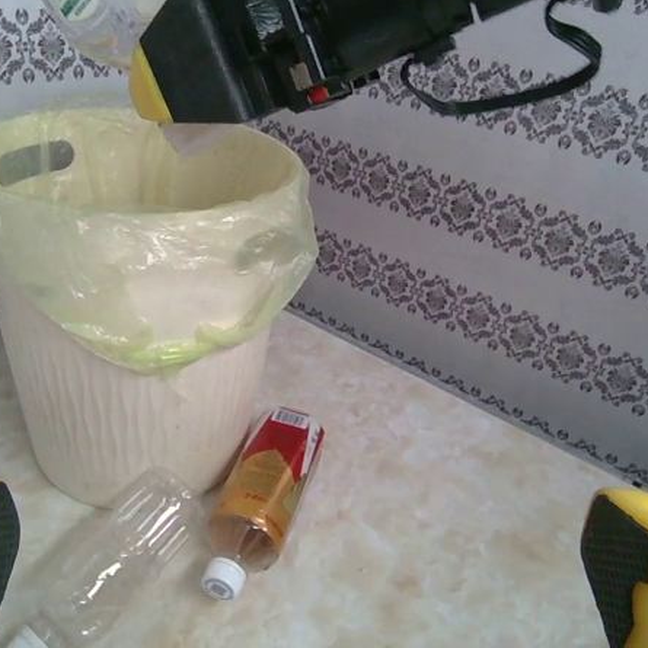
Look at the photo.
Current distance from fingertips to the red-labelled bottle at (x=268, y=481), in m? Looks like 0.406 m.
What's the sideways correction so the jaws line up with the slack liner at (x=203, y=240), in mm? Should be 60 mm to the left.
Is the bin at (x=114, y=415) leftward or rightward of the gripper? My answer: left.
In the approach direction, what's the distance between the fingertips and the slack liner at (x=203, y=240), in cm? Close to 27.1 cm.
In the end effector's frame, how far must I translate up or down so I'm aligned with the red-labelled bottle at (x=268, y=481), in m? The gripper should go 0.274 m down.
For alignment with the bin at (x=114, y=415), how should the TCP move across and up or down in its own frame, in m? It's 0.142 m to the left and 0.200 m down.
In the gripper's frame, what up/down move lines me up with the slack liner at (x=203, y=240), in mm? Go 51 mm down.
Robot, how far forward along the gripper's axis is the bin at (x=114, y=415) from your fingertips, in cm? 28.8 cm.
